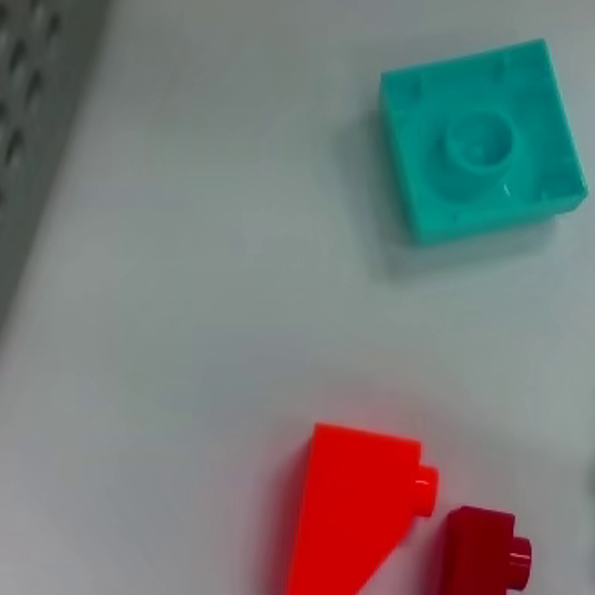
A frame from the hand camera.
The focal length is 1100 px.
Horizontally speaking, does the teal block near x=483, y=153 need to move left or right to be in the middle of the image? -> left
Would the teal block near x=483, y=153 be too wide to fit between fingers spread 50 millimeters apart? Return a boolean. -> false
